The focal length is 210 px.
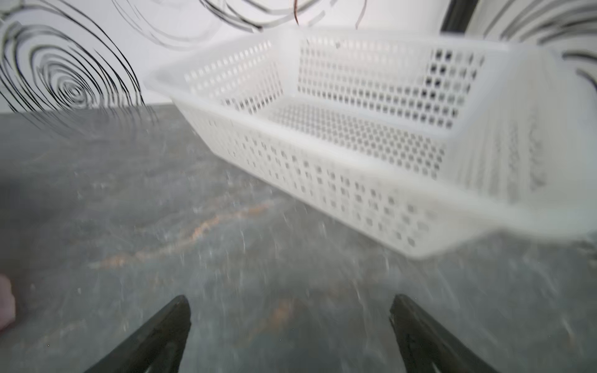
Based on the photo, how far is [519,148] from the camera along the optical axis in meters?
0.142

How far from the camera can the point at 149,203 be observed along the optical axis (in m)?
0.243

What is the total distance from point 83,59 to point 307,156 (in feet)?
1.833

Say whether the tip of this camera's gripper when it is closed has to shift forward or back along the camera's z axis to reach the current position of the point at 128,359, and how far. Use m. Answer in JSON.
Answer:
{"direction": "back", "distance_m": 0.034}

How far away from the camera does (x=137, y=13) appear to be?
37.4 centimetres

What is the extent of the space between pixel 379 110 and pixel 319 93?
0.325ft

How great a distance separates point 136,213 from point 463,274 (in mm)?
321

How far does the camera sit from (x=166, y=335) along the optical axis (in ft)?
0.254

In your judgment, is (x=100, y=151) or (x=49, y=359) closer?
(x=49, y=359)

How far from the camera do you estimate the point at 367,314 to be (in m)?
0.152

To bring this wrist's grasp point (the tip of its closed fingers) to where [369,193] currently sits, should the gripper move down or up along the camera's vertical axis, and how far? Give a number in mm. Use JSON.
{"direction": "up", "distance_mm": 46}

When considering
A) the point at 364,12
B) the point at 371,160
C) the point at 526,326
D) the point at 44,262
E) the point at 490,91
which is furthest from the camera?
the point at 364,12

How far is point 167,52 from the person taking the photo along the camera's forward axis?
16.21 inches

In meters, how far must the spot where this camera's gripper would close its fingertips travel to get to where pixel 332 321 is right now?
0.075

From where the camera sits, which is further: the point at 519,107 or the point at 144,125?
the point at 144,125

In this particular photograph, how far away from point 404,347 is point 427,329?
21 millimetres

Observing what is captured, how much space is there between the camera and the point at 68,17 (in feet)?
1.245

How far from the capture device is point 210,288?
0.569 ft

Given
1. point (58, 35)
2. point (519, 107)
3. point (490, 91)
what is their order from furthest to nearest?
point (58, 35), point (490, 91), point (519, 107)

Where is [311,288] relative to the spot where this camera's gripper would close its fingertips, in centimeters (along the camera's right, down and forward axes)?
(1.5, 2.6, 7.2)

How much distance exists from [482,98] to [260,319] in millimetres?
317

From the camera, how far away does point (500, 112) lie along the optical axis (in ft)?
0.662

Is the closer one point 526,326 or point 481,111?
point 526,326

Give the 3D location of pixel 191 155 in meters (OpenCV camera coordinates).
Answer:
(-0.146, -0.040, 0.301)

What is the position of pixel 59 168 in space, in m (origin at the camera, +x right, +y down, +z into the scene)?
(-0.334, -0.023, 0.299)

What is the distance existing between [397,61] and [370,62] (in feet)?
0.111

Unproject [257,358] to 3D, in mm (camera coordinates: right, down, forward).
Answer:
(-23, 109, 140)
